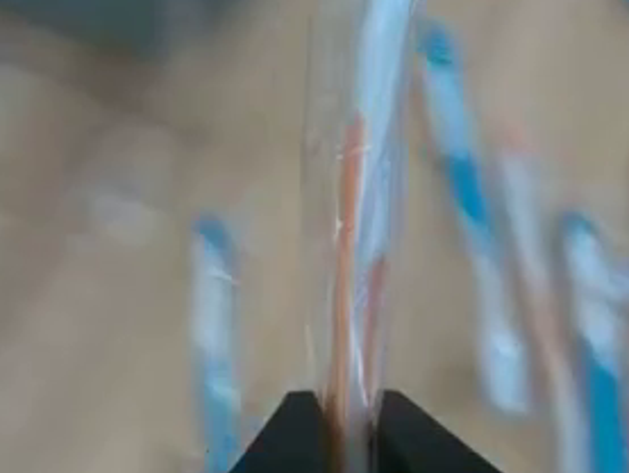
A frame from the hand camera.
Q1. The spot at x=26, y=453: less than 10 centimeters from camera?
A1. No.

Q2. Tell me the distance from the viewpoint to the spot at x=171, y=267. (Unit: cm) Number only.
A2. 28.2

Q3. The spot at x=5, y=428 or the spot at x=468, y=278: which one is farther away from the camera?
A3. spot at x=468, y=278

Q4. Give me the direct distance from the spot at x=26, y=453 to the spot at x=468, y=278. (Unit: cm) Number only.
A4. 17.4

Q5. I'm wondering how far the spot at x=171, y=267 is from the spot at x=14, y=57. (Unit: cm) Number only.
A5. 12.9

